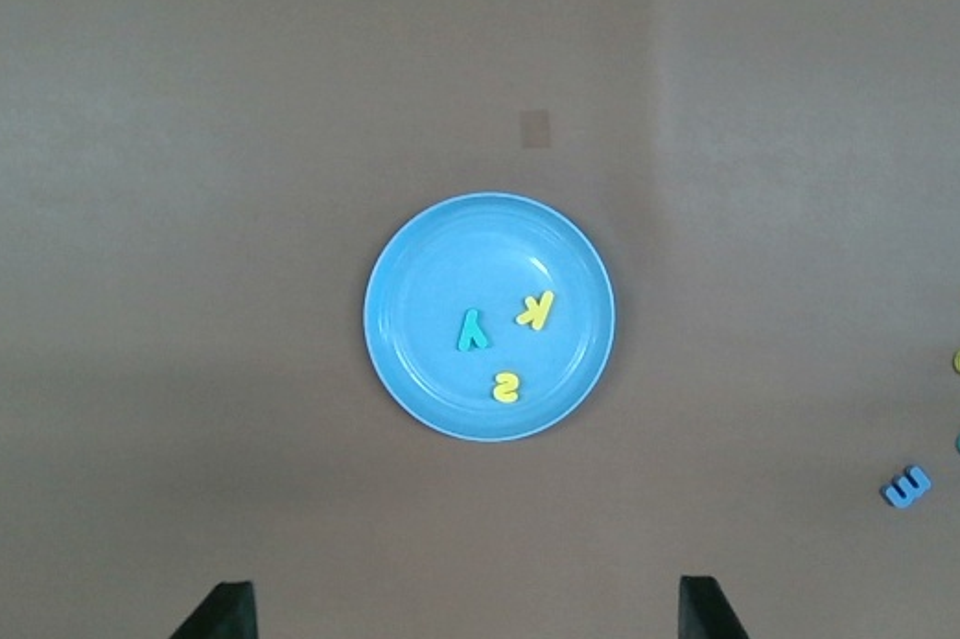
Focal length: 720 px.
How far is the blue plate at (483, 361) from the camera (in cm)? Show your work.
Real span ≈ 19.7 cm
Opposite edges: (365, 317), (614, 317)
Span in the image = 614 - 365 = 249 px
Depth = focal length * real span / span in the image = 720 * 19.7 / 249 = 57.0 cm
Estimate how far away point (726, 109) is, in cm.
58.0
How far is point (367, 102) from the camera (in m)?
0.569
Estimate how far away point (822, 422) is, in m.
0.609
